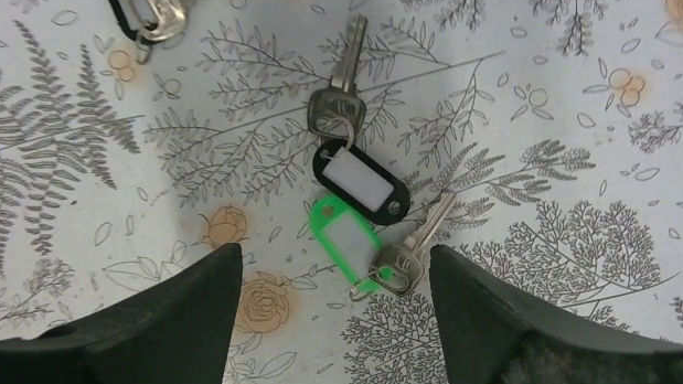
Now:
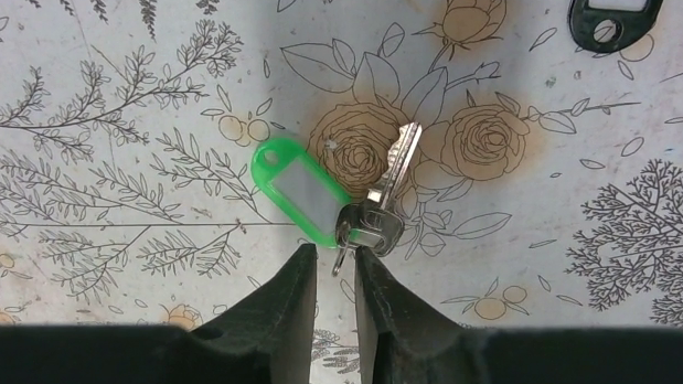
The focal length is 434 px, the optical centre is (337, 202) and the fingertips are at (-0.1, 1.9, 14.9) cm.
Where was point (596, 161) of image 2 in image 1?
[337, 303]
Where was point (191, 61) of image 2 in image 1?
[35, 288]
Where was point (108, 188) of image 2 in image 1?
out of view
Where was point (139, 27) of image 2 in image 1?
out of view
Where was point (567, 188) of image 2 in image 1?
[326, 324]
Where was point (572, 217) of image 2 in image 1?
[337, 344]
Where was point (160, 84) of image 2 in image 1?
[12, 309]
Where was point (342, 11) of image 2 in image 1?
[140, 239]
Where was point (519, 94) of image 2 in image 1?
[271, 270]
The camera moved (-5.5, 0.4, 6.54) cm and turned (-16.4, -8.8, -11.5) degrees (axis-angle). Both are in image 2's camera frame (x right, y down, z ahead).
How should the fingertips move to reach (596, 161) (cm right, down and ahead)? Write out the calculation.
In image 1: (337, 303)
Lens distortion: small
Corrected for the turn = (337, 303) rotated by (16.4, 8.8, 11.5) degrees = (396, 183)
Shift in x = 396 − 596 = -200 px
Pixels from centre = 396 − 337 = 59 px
Depth = (focal length × move right − pixels from centre × move ahead) ÷ shift = (434 × (-5.5) − 59 × 6.54) ÷ (-200) = (-2387 − 385.86) ÷ (-200) = -2772.86 ÷ (-200) = 13.9 cm
Right of the camera = (x − centre x) × depth ÷ focal length = (596 − 337) × 13.9 ÷ 434 = 8.3 cm
Down from the camera = (y − centre y) × depth ÷ focal length = (161 − 202) × 13.9 ÷ 434 = -1.3 cm
From the fingertips = (right, down, depth) − fingertips = (8.3, -1.3, 13.9) − (-0.1, 1.9, 14.9) = (8.4, -3.2, -1.0) cm
Is that point where the fingertips would close? no
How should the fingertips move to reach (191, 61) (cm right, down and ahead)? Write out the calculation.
In image 1: (35, 288)
Lens distortion: small
Corrected for the turn = (35, 288) rotated by (16.4, 8.8, 11.5) degrees = (126, 111)
Shift in x = 126 − 191 = -65 px
Pixels from centre = 126 − 337 = -211 px
Depth = (focal length × move right − pixels from centre × move ahead) ÷ shift = (434 × (-5.5) − (-211) × 6.54) ÷ (-65) = (-2387 − (-1379.94)) ÷ (-65) = -1007.06 ÷ (-65) = 15.5 cm
Right of the camera = (x − centre x) × depth ÷ focal length = (191 − 337) × 15.5 ÷ 434 = -5.2 cm
Down from the camera = (y − centre y) × depth ÷ focal length = (61 − 202) × 15.5 ÷ 434 = -5.0 cm
From the fingertips = (right, down, depth) − fingertips = (-5.2, -5.0, 15.5) − (-0.1, 1.9, 14.9) = (-5.1, -6.9, 0.6) cm
Is that point where the fingertips would close? no
